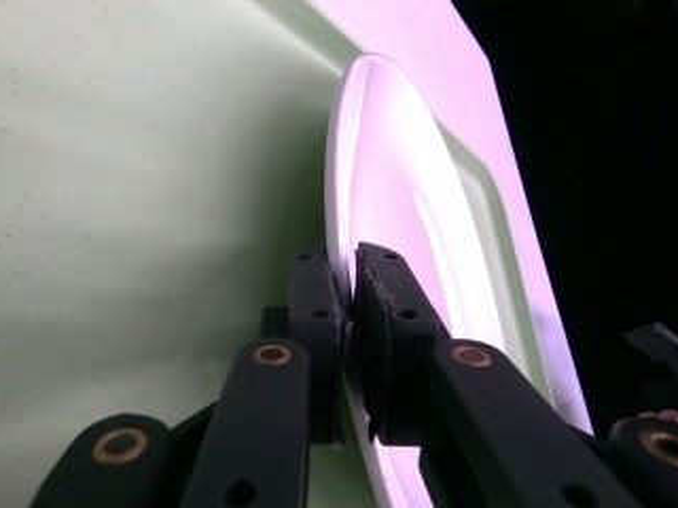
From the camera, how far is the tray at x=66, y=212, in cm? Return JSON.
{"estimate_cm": 9.1}
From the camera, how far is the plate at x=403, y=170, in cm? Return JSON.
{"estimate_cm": 23.1}
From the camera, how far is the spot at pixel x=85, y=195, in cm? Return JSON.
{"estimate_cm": 9.6}
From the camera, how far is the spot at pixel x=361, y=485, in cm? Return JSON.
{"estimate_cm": 15.5}
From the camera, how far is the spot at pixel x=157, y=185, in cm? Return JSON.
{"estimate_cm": 11.3}
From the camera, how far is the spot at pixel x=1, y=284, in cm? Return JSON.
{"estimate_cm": 7.8}
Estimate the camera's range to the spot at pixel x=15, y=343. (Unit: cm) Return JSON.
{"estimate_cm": 7.8}
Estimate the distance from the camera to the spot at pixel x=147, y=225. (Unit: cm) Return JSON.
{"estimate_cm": 10.8}
